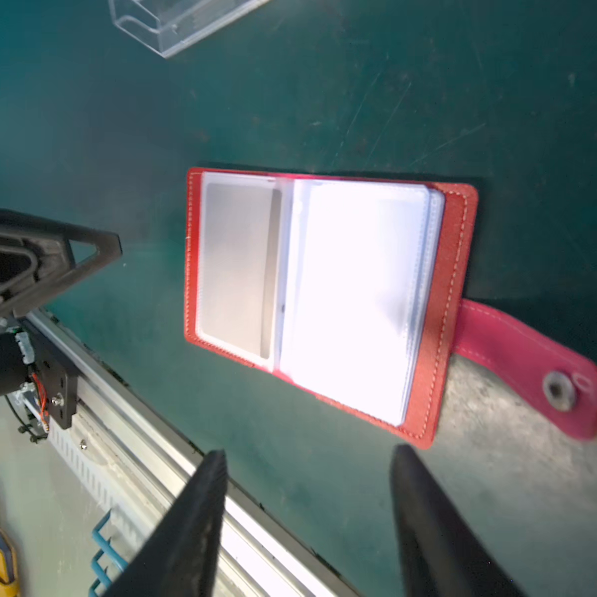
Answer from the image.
<question>What is the depth gap between the gripper fingertips and the red card holder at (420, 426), along the approach direction only?</question>
<answer>Approximately 43mm</answer>
<question>What left-right shift would put the TCP in line with the red card holder?</question>
<answer>54mm to the right</answer>
